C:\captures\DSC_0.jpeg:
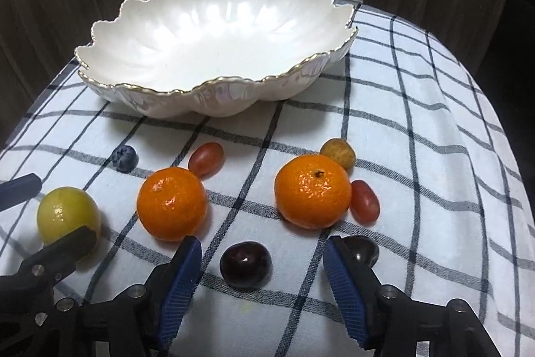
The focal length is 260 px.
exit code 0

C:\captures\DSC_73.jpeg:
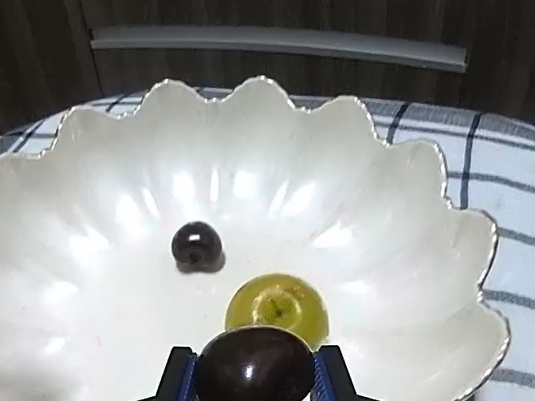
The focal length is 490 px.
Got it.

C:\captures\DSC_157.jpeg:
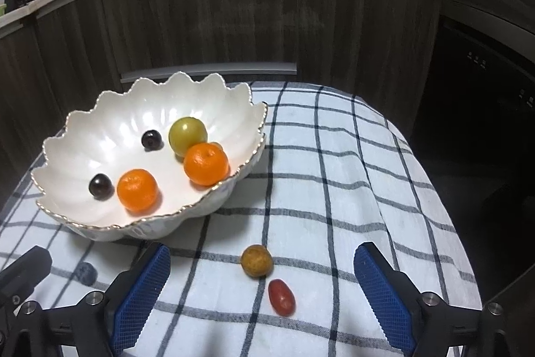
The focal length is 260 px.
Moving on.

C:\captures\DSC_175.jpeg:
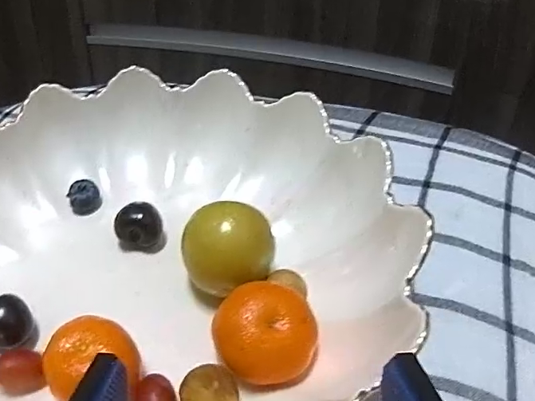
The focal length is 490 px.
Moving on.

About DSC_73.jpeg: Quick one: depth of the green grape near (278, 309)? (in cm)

Approx. 21.2 centimetres

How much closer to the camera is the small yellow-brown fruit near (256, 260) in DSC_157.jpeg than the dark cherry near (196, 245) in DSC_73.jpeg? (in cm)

8.1 centimetres

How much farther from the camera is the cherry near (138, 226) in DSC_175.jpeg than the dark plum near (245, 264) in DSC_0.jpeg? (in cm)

14.6 centimetres

